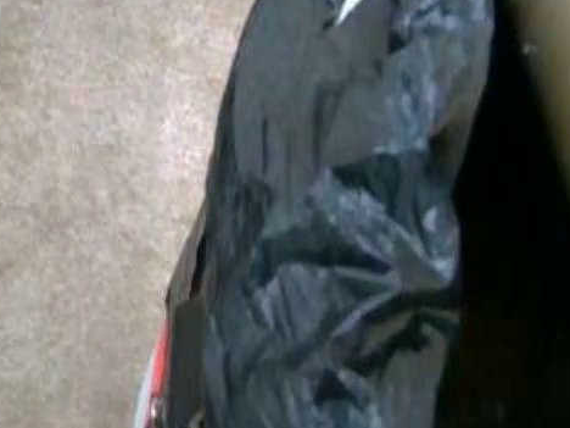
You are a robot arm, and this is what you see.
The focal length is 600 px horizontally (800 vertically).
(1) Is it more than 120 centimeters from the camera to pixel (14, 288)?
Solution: no
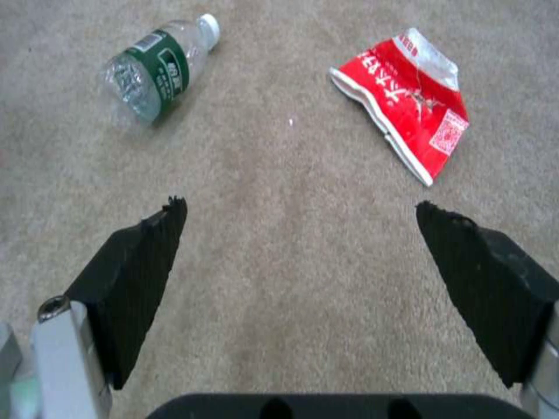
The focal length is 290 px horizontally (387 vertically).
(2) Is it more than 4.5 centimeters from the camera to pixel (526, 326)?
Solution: yes
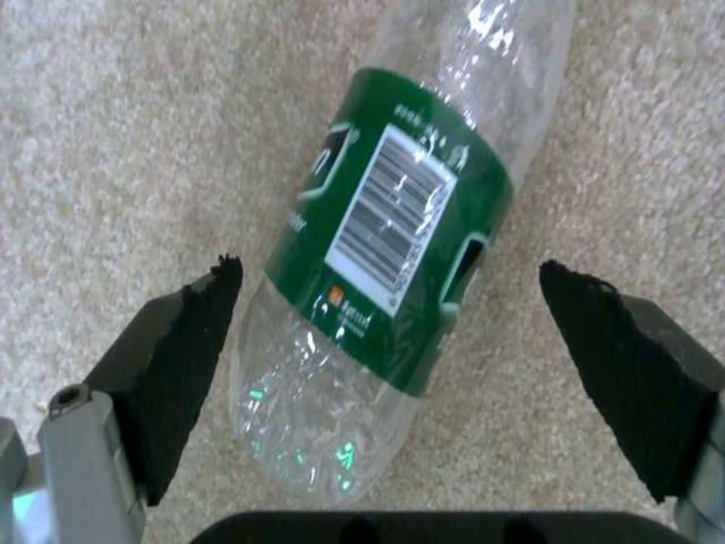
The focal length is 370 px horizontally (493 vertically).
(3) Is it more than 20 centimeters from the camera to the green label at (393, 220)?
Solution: no
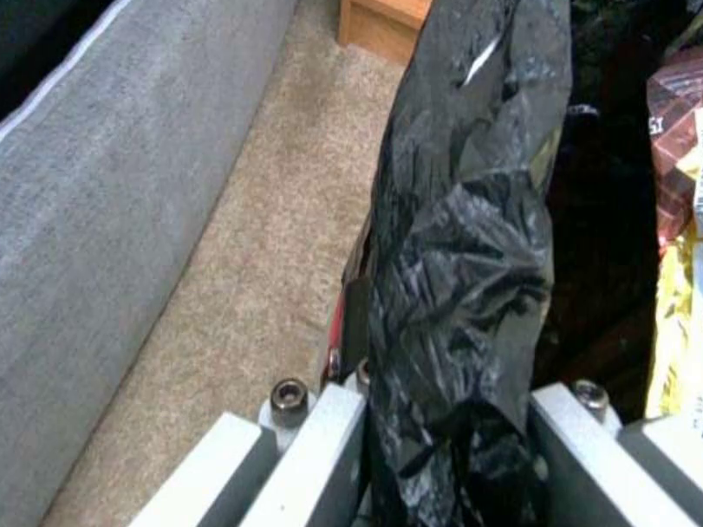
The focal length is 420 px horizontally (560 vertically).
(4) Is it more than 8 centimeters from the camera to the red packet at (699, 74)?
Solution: yes
